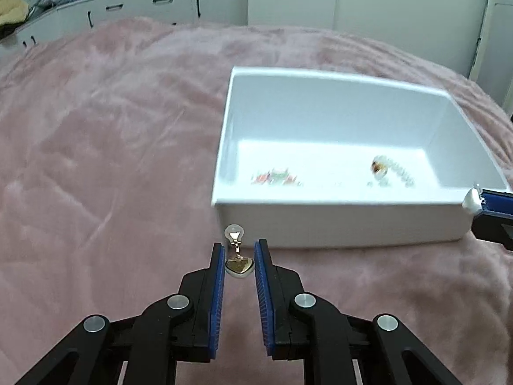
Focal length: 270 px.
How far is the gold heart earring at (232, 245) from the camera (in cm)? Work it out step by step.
Actual size: about 2.4 cm
Edge pixels: (227, 226), (242, 276)
Apparent size = sqrt((242 - 227)^2 + (276 - 226)^2) = 52 px
Depth = focal length * actual size / apparent size = 270 * 2.4 / 52 = 12.5 cm
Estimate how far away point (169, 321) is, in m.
0.070
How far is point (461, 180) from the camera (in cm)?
24.6
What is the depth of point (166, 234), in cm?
25.8
